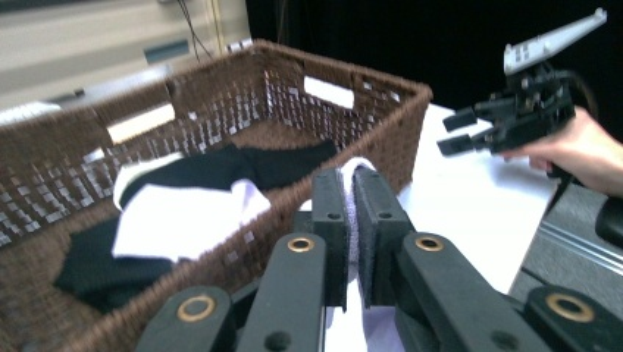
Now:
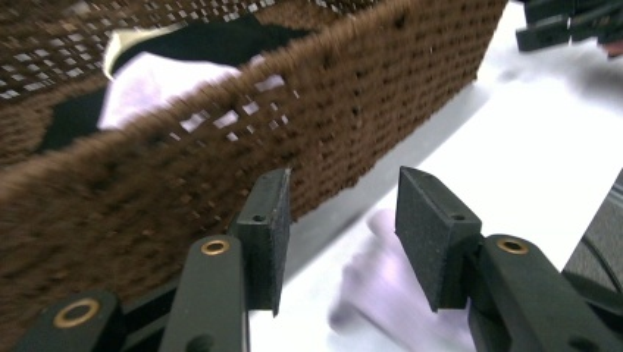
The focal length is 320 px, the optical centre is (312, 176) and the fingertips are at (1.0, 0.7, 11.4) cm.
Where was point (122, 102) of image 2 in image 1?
[132, 228]
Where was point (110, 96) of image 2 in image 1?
[121, 225]
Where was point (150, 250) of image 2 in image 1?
out of view
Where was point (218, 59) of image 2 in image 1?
[207, 184]
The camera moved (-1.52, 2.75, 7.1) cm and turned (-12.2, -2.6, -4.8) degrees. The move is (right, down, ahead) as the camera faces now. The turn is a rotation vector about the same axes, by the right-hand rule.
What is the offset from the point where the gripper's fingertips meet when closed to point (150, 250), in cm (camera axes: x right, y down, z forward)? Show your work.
In image 1: out of view, so can't triangulate
Depth by eye ≈ 12.7 cm
Right of the camera = (x − centre x) × depth / focal length = (150 − 312) × 12.7 / 320 = -6.4 cm
Down from the camera = (y − centre y) × depth / focal length = (250 − 176) × 12.7 / 320 = 2.9 cm
From the fingertips = (right, down, depth) − fingertips = (-6.4, 2.9, 12.7) − (1.0, 0.7, 11.4) = (-7.4, 2.2, 1.3) cm
If I closed now, would that point be between the fingertips? no
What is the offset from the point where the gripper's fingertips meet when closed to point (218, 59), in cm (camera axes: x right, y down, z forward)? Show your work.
In image 1: (207, 184)
Lens distortion: small
With the camera's turn undone = (207, 184) rotated by (12.2, 2.6, 4.8) degrees = (224, 107)
Parallax in y = 107 − 59 = 48 px
Pixels from centre = 107 − 176 = -69 px
Depth = (focal length × move down − pixels from centre × move ahead) / parallax = (320 × 2.75 − (-69) × 7.1) / 48 = (880 − (-489.9)) / 48 = 1369.9 / 48 = 28.5 cm
Right of the camera = (x − centre x) × depth / focal length = (218 − 312) × 28.5 / 320 = -8.4 cm
Down from the camera = (y − centre y) × depth / focal length = (59 − 176) × 28.5 / 320 = -10.4 cm
From the fingertips = (right, down, depth) − fingertips = (-8.4, -10.4, 28.5) − (1.0, 0.7, 11.4) = (-9.4, -11.1, 17.1) cm
If I closed now, would that point be between the fingertips? no
